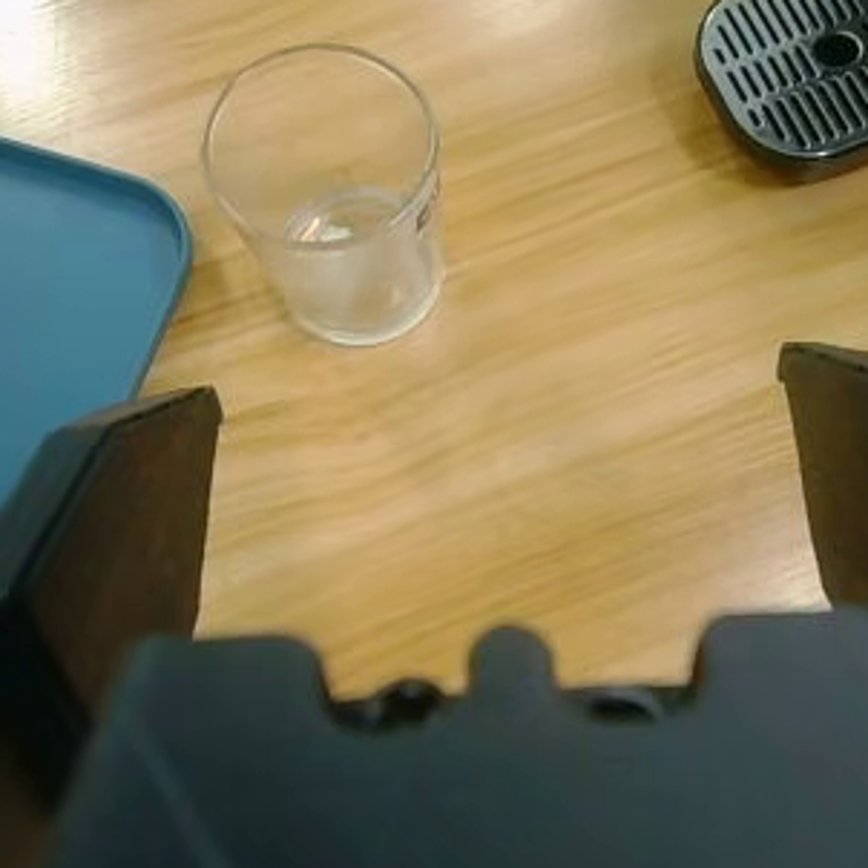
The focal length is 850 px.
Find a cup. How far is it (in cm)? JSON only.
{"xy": [317, 153], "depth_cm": 34.2}
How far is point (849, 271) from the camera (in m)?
0.341
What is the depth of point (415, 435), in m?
0.323
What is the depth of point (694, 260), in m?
0.343
